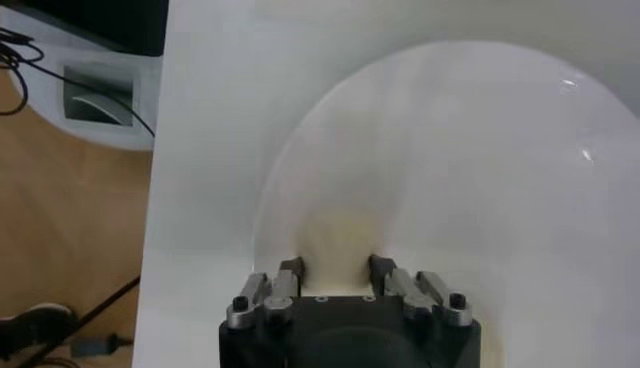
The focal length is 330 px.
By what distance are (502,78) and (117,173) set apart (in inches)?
41.21

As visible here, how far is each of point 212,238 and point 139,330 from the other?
9.6 centimetres

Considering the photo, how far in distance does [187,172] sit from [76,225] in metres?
0.967

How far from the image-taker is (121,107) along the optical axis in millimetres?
767

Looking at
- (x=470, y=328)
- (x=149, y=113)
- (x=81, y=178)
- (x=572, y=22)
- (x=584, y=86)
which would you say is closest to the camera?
(x=470, y=328)

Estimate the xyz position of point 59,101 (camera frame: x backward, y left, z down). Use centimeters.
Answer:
(-76.0, 61.3, -20.7)

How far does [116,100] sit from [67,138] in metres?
0.356

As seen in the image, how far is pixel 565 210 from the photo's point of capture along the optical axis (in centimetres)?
25.4

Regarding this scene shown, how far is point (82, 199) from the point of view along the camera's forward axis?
982mm

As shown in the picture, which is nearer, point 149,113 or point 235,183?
point 235,183

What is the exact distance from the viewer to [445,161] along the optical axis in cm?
25.5

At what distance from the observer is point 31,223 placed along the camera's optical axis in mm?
988

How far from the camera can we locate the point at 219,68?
0.864 feet

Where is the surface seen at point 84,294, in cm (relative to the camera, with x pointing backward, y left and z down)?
(-98.8, 72.2, 31.5)

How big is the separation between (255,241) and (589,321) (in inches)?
10.45

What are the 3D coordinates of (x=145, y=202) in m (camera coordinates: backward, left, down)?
(-0.975, 0.527, 0.036)

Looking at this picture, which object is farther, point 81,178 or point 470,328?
point 81,178

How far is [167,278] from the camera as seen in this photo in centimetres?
26.4

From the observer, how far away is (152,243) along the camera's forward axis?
10.39 inches

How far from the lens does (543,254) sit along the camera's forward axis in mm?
255

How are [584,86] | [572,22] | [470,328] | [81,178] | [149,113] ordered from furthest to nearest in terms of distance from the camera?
[81,178], [149,113], [572,22], [584,86], [470,328]

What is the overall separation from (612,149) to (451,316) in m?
0.203
